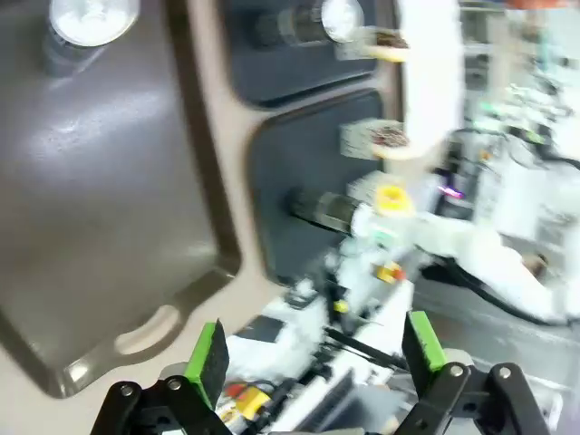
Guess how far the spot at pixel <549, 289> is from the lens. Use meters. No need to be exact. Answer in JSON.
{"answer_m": 0.83}
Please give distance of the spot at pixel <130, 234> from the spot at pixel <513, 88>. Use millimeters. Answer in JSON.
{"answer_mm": 3261}
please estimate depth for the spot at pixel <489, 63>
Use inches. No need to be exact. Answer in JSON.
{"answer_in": 93}
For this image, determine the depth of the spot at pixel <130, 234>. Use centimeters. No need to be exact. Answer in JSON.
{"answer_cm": 30}
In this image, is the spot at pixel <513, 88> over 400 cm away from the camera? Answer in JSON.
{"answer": false}
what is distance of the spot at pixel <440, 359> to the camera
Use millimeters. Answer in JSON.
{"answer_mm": 94}
